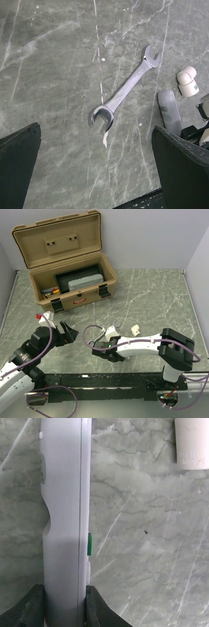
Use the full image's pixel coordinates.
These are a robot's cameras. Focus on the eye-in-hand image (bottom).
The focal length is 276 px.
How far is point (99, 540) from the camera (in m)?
0.17
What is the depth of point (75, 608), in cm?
12.8
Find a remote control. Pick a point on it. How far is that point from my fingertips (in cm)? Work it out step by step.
Where the fingertips would meet: pixel (63, 591), depth ≈ 14.9 cm
Remote control: pixel (64, 500), depth ≈ 11.2 cm
Ahead = object depth - fingertip depth = 11.2 - 14.9 = -3.7 cm
Right of the fingertips ≈ 0.2 cm
Down from the fingertips ≈ -4.2 cm
Distance = √(ahead² + right² + down²) = √((-3.7)² + 0.2² + (-4.2)²) = 5.6 cm
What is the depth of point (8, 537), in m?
0.14
